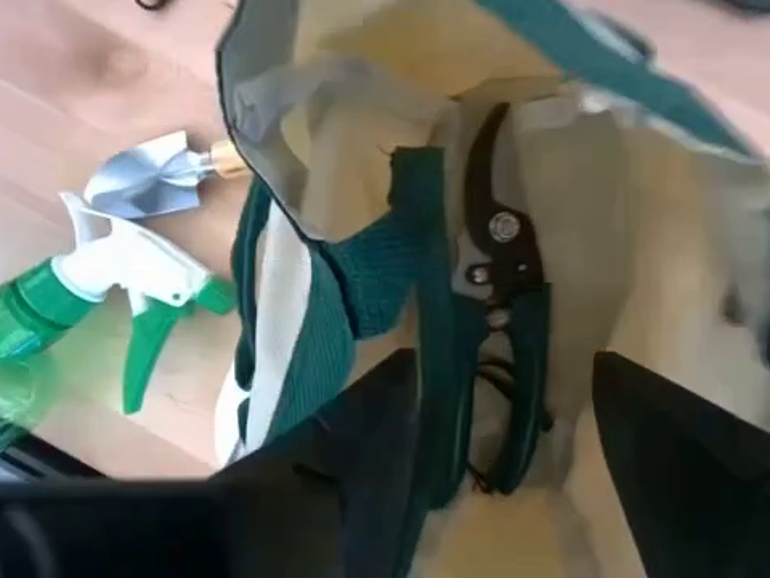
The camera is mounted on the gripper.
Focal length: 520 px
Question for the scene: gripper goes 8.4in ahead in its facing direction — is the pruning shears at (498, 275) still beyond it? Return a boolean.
false
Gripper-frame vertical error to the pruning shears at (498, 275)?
down: 0.8in
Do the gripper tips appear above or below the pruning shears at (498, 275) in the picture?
below
